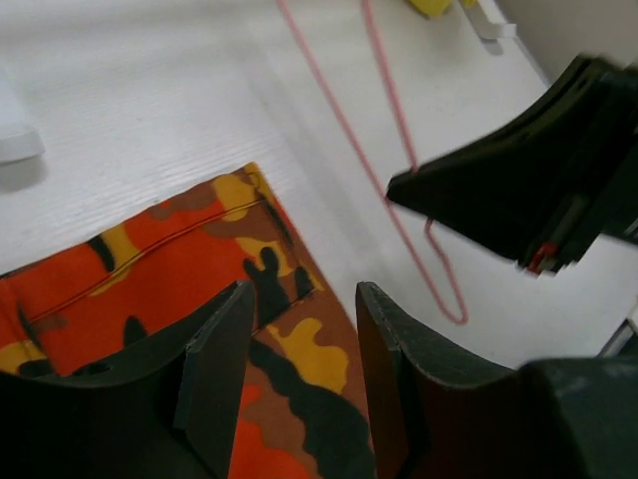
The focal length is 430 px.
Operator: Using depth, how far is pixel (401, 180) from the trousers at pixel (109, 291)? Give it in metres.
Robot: 0.182 m
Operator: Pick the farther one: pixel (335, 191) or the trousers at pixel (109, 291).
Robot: pixel (335, 191)
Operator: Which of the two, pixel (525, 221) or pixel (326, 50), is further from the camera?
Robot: pixel (326, 50)
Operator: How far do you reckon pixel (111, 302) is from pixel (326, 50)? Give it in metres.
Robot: 0.291 m
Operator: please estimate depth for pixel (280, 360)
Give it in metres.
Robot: 0.258 m
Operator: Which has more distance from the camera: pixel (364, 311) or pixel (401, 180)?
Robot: pixel (401, 180)
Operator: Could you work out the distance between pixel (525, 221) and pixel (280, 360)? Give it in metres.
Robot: 0.160 m
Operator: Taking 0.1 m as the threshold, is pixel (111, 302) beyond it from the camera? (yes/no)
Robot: yes
